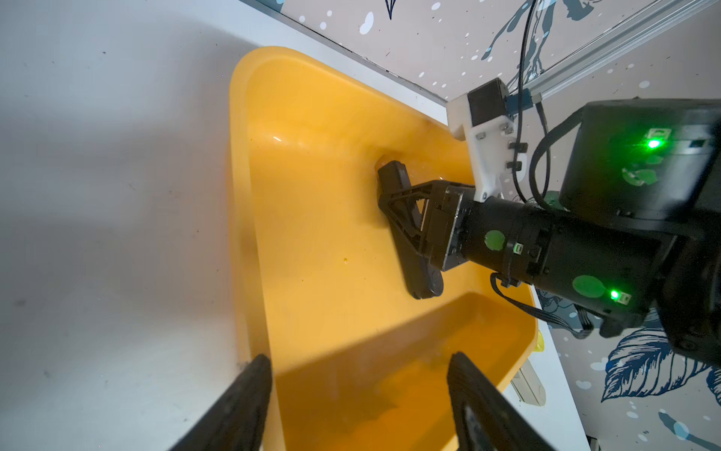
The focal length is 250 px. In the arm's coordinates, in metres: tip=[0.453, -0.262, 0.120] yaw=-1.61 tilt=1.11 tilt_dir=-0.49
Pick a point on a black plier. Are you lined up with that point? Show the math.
Black plier: at (418, 279)
Going straight down, the gripper lands at: (257, 360)
Offset right in the picture: about 0.145 m
Offset up in the picture: about 0.069 m
Picture right, in the arm's axes = (cos(yaw), sin(yaw)) = (cos(-1.61), sin(-1.61)) = (-0.039, -0.999)
Picture up, in the arm's axes = (-sin(yaw), cos(yaw)) = (0.999, -0.039)
Move = offset right * picture right + offset up * picture up = 0.145 * (-0.039, -0.999) + 0.069 * (0.999, -0.039) = (0.063, -0.148) m
Goal = tip + move = (0.453, -0.262) + (0.063, -0.148) = (0.516, -0.410) m
Distance to move = sqrt(0.063^2 + (-0.148)^2) = 0.161 m
Lined up (within 0.02 m)? 0.161 >= 0.02, so no
